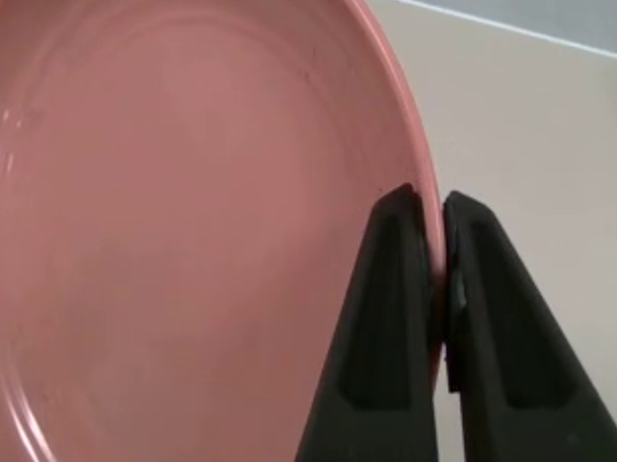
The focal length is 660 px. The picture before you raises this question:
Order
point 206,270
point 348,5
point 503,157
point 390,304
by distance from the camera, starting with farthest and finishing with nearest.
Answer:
1. point 503,157
2. point 206,270
3. point 348,5
4. point 390,304

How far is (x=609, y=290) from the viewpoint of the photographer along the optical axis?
1.367 ft

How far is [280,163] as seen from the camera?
6.04 inches

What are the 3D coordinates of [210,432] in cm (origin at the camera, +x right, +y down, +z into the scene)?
(-2.4, 5.1, 16.9)

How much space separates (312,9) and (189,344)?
3.52 inches

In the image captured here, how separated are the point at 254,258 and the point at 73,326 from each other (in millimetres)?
68

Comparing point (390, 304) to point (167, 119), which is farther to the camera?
point (167, 119)

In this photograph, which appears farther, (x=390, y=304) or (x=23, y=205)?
(x=23, y=205)

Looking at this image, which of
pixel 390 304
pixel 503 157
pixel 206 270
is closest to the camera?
pixel 390 304

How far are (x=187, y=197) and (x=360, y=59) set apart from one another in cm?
6.4

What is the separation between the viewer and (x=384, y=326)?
9.2 cm

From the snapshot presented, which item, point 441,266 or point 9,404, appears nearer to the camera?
point 441,266

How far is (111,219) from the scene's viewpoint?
18.6 cm

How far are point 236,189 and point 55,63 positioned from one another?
6.7 cm

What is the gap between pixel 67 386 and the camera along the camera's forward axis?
0.646ft

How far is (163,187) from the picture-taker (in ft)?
0.58

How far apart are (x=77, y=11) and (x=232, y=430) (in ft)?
0.38

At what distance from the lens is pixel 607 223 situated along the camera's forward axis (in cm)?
45.1

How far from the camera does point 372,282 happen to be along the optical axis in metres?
0.10

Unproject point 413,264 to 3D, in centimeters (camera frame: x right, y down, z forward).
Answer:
(1.6, 0.5, 10.0)

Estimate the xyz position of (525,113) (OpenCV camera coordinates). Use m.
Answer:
(0.179, -0.097, 0.524)

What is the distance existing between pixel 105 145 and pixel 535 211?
352 millimetres

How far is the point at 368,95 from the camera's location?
13.2 centimetres
